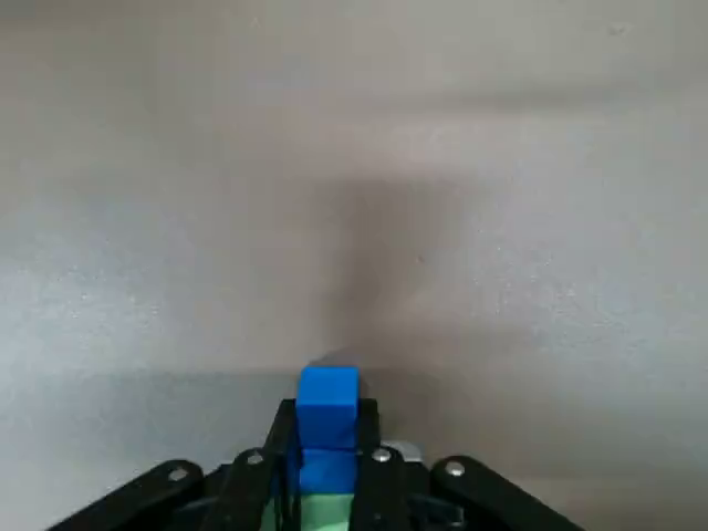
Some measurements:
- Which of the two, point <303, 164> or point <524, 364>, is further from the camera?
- Point <524, 364>
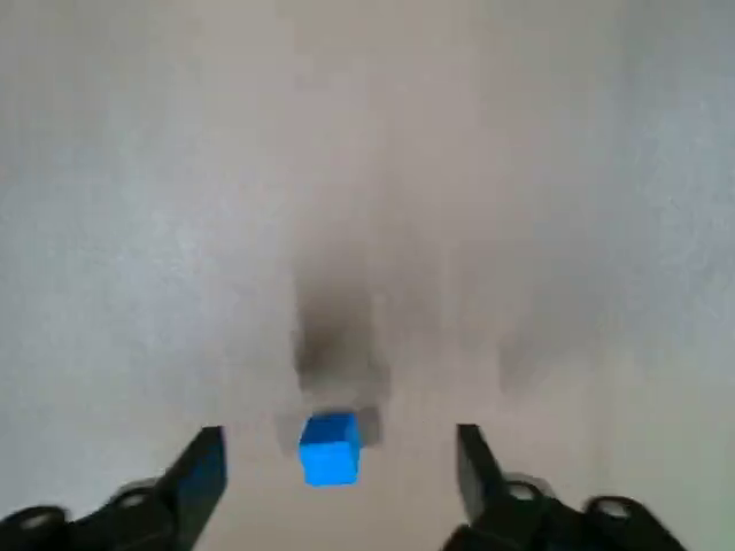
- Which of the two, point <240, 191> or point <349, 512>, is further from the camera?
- Point <349, 512>
